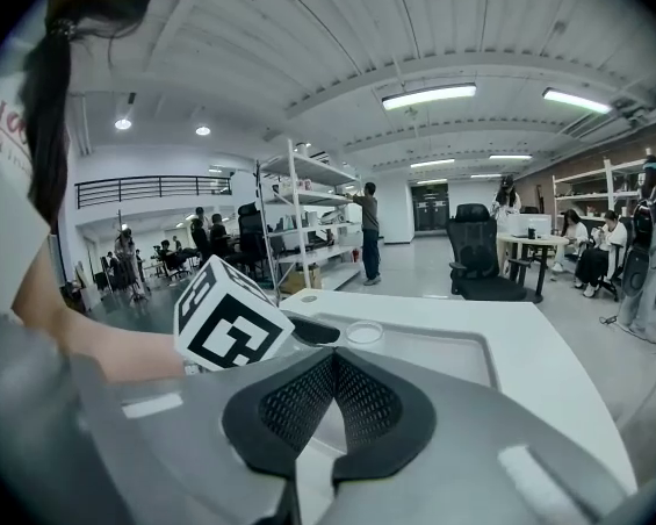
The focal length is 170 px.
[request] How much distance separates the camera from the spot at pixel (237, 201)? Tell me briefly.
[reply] Close to 6.87 metres.
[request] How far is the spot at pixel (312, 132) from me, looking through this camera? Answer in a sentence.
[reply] The spot at pixel (312, 132) sits about 2.59 metres away.
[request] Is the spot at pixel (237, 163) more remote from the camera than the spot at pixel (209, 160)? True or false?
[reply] true
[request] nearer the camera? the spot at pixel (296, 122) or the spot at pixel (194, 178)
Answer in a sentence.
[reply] The nearer one is the spot at pixel (296, 122).
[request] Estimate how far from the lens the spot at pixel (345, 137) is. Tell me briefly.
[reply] About 3.15 metres from the camera.
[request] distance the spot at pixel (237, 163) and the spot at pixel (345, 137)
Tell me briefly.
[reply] Roughly 5.80 metres in a straight line.
